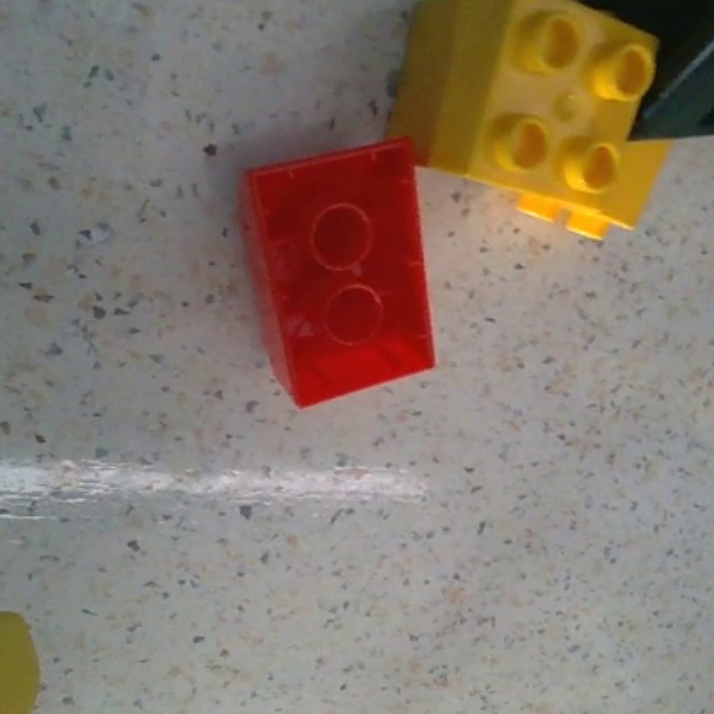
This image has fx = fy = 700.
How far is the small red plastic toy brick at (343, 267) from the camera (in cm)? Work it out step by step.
Physical size: about 4.6 cm
Endpoints: (320, 157), (368, 385)
Size in the image = sqrt((368 - 320)^2 + (385 - 157)^2) = 233 px
Distance from the camera = focal length * physical size / size in the image = 700 * 4.6 / 233 = 13.8 cm
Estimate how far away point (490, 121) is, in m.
0.117
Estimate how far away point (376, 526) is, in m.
0.192
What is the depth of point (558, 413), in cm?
20.1
